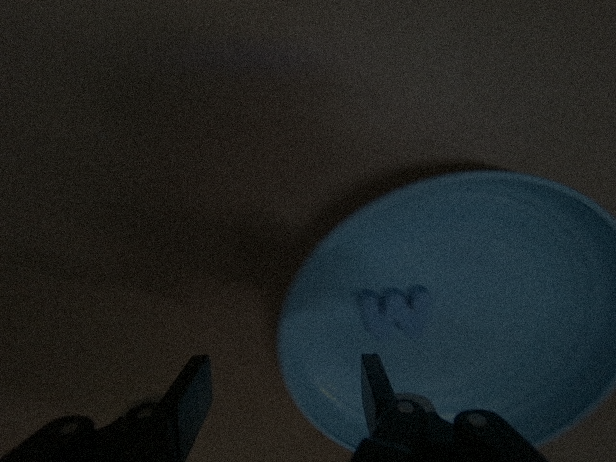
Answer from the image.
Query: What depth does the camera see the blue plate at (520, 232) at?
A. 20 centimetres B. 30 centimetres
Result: A
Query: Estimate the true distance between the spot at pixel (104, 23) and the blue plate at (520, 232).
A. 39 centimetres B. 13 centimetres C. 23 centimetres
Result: C
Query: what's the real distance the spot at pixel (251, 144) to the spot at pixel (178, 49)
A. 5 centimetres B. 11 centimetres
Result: A
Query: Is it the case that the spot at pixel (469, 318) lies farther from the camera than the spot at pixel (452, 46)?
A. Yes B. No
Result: A
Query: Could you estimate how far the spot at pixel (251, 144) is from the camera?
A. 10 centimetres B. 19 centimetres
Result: B
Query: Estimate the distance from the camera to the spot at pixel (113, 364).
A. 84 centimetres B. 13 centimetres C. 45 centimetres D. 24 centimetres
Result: D
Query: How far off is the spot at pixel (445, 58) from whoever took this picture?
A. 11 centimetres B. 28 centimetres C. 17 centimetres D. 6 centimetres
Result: C
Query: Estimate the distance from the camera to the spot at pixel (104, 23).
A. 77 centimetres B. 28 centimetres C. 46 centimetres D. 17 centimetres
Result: D
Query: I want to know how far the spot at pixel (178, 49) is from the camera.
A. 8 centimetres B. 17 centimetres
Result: B
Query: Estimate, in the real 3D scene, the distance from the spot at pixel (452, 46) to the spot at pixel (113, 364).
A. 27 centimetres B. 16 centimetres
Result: A
